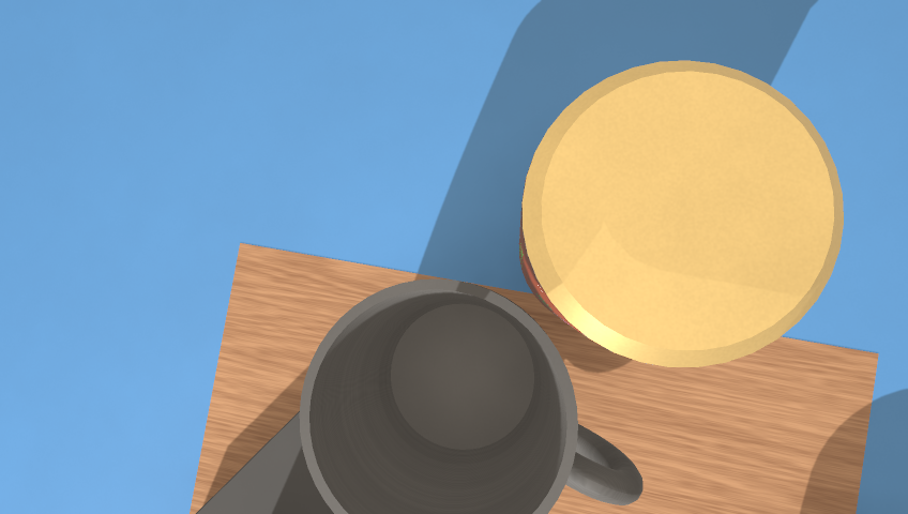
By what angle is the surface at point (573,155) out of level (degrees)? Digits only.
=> 0
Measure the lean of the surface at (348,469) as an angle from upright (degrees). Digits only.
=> 1
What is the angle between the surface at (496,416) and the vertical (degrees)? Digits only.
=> 90
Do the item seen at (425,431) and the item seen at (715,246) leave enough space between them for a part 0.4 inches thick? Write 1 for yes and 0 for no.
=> 0
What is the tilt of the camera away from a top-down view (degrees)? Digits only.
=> 7
